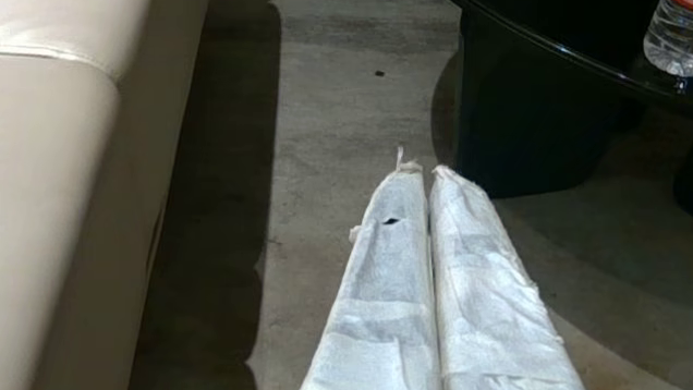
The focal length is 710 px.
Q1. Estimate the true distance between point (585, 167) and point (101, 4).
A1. about 77.9 cm

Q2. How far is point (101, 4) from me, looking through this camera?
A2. about 63.7 cm

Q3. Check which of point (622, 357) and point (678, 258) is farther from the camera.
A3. point (678, 258)

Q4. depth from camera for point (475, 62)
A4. about 93.6 cm

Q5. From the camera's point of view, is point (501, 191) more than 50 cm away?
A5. yes

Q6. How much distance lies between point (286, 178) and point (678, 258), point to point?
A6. about 61.6 cm

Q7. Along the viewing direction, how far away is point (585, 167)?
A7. about 111.9 cm

